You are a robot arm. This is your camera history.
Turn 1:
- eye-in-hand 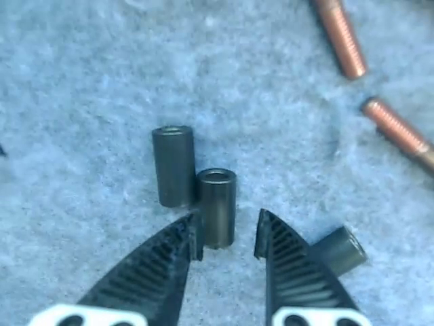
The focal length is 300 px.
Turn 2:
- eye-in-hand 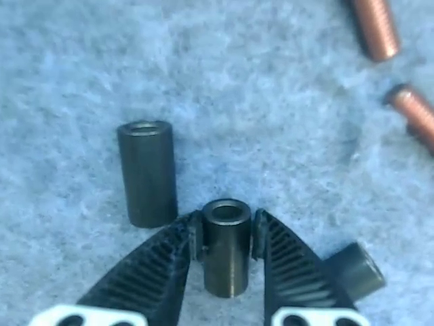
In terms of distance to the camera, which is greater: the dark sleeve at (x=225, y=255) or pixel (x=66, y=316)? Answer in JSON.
{"result": "dark sleeve at (x=225, y=255)"}
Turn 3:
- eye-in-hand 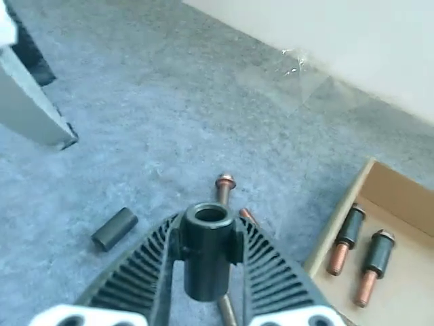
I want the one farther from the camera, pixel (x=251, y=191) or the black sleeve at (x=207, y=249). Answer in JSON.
{"result": "pixel (x=251, y=191)"}
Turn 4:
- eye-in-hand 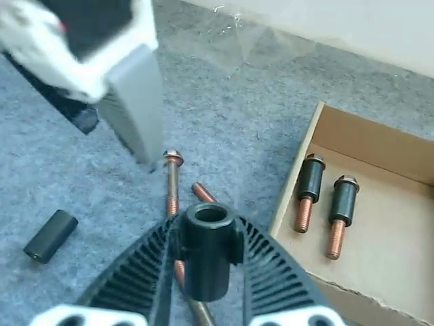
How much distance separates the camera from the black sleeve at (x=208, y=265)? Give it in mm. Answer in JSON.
{"result_mm": 113}
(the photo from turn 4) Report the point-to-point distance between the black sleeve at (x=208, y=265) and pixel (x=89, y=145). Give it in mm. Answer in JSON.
{"result_mm": 211}
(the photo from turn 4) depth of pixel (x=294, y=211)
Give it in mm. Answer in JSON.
{"result_mm": 257}
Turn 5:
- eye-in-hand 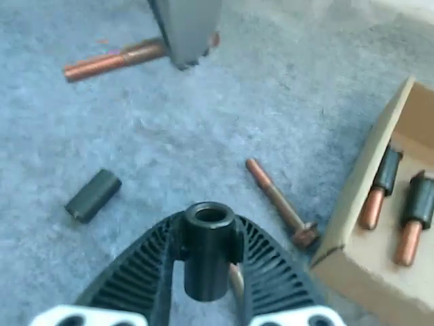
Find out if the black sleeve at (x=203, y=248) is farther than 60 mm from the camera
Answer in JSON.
{"result": true}
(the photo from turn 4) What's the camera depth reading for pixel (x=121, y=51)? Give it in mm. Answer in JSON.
{"result_mm": 109}
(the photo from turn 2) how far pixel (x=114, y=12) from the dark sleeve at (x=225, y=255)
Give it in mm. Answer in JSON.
{"result_mm": 86}
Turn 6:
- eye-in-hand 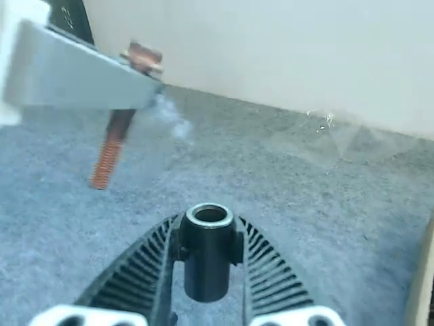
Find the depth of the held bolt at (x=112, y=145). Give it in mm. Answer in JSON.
{"result_mm": 149}
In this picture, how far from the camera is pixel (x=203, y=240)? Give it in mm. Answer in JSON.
{"result_mm": 107}
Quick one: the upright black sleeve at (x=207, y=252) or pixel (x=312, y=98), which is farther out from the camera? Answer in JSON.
{"result": "pixel (x=312, y=98)"}
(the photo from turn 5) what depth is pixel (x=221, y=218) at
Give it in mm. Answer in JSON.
{"result_mm": 118}
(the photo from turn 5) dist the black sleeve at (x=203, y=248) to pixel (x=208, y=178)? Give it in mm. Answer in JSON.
{"result_mm": 120}
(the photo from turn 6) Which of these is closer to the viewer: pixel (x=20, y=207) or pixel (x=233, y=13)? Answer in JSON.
{"result": "pixel (x=20, y=207)"}
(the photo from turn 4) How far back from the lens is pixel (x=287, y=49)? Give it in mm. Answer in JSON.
{"result_mm": 419}
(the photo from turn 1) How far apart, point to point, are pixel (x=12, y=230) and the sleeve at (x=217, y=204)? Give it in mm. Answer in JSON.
{"result_mm": 124}
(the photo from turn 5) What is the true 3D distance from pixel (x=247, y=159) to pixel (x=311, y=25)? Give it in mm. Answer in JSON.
{"result_mm": 209}
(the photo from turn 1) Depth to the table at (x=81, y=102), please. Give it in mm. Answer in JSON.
{"result_mm": 143}
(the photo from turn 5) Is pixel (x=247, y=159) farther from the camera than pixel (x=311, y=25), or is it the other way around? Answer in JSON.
{"result": "pixel (x=311, y=25)"}
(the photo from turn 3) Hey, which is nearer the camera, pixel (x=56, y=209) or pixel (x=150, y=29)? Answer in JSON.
{"result": "pixel (x=56, y=209)"}
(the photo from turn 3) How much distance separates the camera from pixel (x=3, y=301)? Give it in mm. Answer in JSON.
{"result_mm": 208}
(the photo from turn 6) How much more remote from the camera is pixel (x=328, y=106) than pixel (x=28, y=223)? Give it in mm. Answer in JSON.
{"result_mm": 152}
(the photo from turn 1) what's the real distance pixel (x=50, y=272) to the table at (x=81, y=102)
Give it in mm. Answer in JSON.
{"result_mm": 104}
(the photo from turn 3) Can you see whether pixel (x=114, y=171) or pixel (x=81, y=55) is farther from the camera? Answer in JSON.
{"result": "pixel (x=81, y=55)"}
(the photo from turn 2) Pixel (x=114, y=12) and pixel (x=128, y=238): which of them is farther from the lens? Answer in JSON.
{"result": "pixel (x=128, y=238)"}
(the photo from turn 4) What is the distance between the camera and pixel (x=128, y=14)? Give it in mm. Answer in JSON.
{"result_mm": 105}
